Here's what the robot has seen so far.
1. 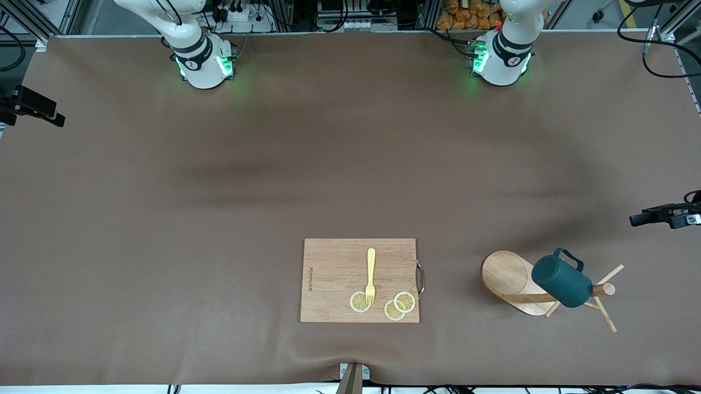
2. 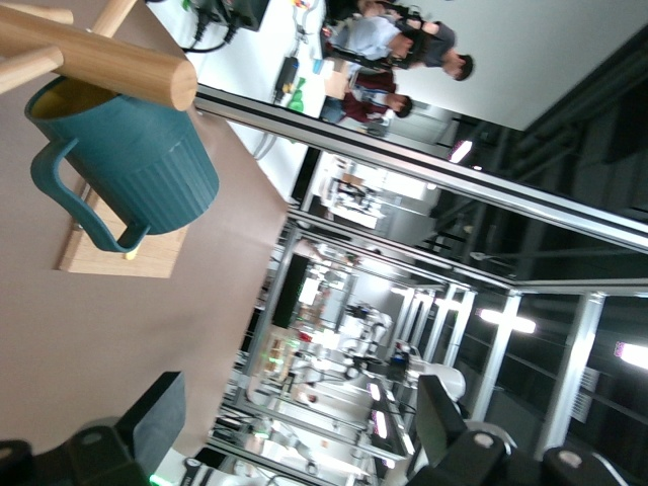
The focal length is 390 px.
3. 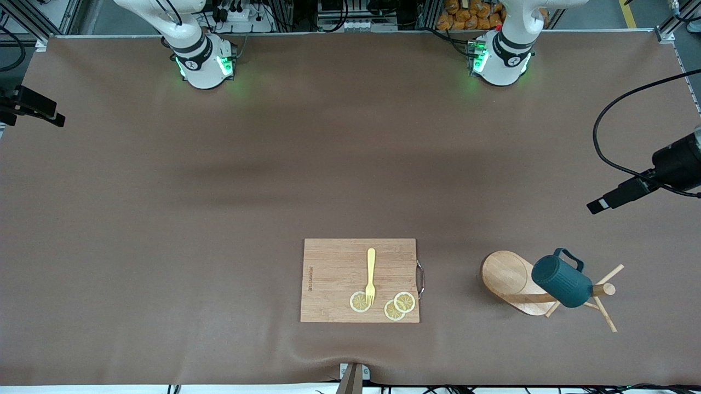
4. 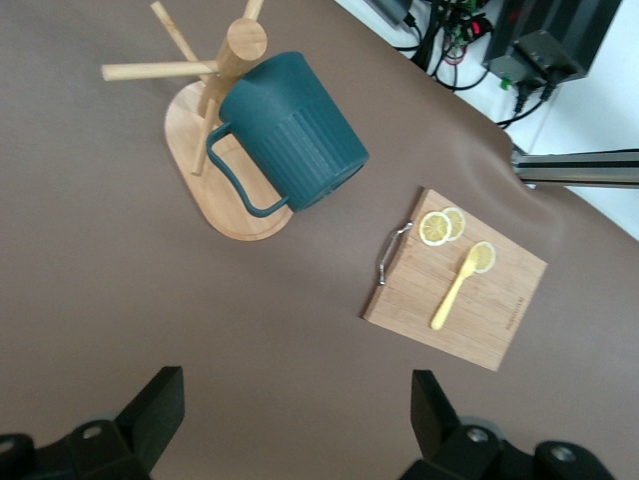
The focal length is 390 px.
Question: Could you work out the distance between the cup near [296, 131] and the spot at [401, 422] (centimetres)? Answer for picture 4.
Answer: 62.1

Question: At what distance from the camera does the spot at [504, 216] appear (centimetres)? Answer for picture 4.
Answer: 70.9

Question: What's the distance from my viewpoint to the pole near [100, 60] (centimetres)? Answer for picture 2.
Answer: 18.6

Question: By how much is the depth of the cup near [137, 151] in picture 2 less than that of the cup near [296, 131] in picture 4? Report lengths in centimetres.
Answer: 4.5

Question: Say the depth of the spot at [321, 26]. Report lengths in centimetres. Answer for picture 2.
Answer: 151.4

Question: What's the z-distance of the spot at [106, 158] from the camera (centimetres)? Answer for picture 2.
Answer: 22.3

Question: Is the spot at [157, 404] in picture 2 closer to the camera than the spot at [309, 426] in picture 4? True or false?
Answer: true

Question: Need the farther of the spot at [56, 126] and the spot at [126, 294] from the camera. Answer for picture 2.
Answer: spot at [126, 294]

